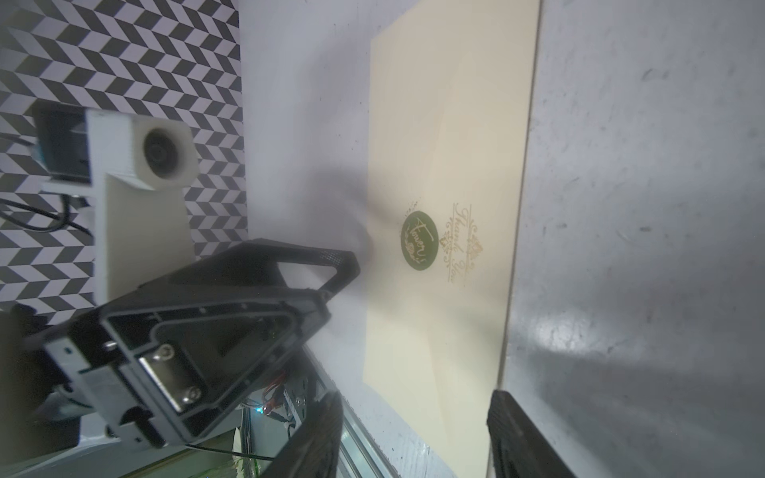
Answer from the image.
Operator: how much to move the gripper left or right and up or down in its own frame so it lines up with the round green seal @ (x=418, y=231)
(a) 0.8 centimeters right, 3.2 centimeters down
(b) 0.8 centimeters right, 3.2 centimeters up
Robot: (b) 0.8 centimeters right, 3.2 centimeters up
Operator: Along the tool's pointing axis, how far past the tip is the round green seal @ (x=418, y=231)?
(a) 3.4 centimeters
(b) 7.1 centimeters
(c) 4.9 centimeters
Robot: (b) 7.1 centimeters
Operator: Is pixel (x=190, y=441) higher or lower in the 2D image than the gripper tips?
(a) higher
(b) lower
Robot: (b) lower
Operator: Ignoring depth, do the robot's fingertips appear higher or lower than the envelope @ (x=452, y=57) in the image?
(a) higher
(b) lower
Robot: (b) lower
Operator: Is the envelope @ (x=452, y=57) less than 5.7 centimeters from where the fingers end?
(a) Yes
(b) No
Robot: (b) No
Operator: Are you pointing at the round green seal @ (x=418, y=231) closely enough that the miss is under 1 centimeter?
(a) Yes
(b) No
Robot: (b) No
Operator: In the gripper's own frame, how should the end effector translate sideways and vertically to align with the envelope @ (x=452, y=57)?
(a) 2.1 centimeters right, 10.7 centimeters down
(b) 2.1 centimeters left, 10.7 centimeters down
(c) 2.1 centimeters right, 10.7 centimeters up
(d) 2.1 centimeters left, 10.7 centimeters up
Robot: (c) 2.1 centimeters right, 10.7 centimeters up
